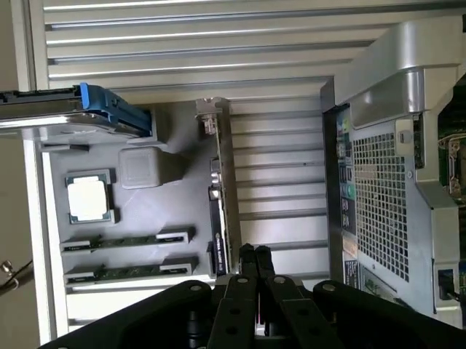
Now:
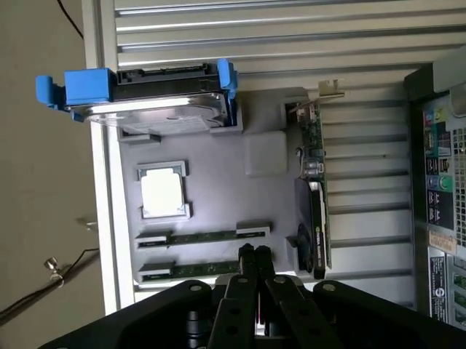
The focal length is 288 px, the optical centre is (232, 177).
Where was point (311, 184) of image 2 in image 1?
[212, 192]
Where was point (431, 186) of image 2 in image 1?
[343, 193]
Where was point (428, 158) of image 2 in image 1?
[340, 167]
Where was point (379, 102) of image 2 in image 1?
[300, 113]
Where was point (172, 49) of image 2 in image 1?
[100, 61]
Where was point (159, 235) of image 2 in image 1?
[85, 240]
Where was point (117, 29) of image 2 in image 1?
[48, 42]
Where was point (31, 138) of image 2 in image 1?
[9, 140]
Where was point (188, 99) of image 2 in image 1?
[66, 118]
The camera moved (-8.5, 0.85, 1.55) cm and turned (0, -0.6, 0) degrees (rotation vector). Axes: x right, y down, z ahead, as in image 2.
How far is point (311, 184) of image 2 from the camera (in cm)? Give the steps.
Match in image 1: (212, 192)
Lens distortion: small
Without the rotation = (212, 192) rotated by (0, 0.6, 0) degrees = (215, 192)
Parallax in x = 215 - 311 = -96 px
Pixels from centre = 215 - 232 = -17 px
Depth = (focal length * move right - pixels from centre * move ahead) / parallax = (288 * (-8.5) - (-17) * 1.55) / (-96) = (-2448 - (-26.35)) / (-96) = -2421.65 / (-96) = 25.2 cm
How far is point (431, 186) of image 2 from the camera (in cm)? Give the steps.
Match in image 1: (343, 193)
Lens distortion: small
Without the rotation = (343, 193) rotated by (0, 0.6, 0) degrees = (346, 193)
Parallax in x = 346 - 431 = -85 px
Pixels from centre = 346 - 232 = 114 px
Depth = (focal length * move right - pixels from centre * move ahead) / parallax = (288 * (-8.5) - 114 * 1.55) / (-85) = (-2448 - 176.7) / (-85) = -2624.7 / (-85) = 30.9 cm
